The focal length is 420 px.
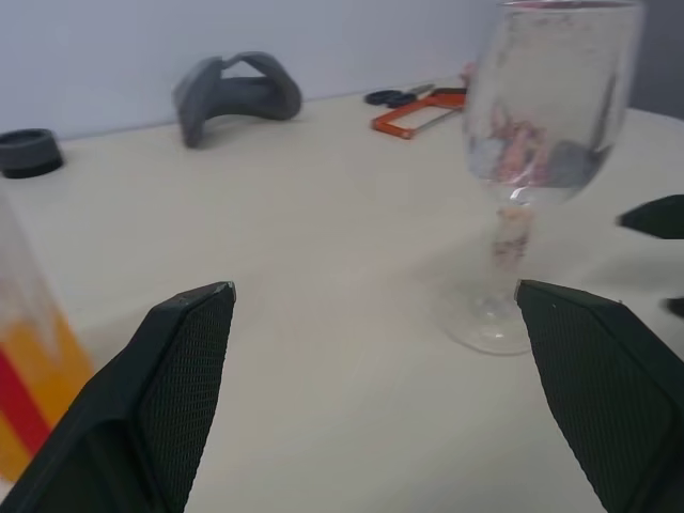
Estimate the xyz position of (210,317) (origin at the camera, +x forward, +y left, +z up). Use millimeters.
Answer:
(87, 27, -12)

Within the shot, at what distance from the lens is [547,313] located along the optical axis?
0.090 meters

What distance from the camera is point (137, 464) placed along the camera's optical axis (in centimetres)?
6.0

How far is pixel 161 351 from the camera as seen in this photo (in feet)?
0.219

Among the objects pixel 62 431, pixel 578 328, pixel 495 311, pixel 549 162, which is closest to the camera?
pixel 62 431

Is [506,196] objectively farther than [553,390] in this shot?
Yes

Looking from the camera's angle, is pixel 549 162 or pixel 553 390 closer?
pixel 553 390

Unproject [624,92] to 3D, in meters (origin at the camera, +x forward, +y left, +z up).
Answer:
(0.177, -0.121, 0.072)

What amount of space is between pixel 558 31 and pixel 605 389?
0.492 feet

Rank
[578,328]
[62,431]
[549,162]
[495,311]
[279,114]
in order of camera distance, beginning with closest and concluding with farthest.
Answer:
[62,431] < [578,328] < [549,162] < [495,311] < [279,114]

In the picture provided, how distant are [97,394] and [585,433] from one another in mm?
82

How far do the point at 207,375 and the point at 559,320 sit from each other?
0.234 feet

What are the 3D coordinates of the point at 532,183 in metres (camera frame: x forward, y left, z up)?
(0.198, -0.090, 0.036)

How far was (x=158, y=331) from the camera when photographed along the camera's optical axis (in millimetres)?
71

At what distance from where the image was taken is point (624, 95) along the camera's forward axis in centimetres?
17.8

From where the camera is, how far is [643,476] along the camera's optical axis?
6.2 centimetres

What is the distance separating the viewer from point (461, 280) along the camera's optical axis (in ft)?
1.019

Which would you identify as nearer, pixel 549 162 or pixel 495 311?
pixel 549 162

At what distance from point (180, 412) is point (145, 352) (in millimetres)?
12

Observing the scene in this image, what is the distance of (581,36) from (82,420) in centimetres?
19.8

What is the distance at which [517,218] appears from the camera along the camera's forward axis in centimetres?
22.2

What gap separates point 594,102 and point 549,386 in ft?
0.463

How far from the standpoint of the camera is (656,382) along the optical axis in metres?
0.060
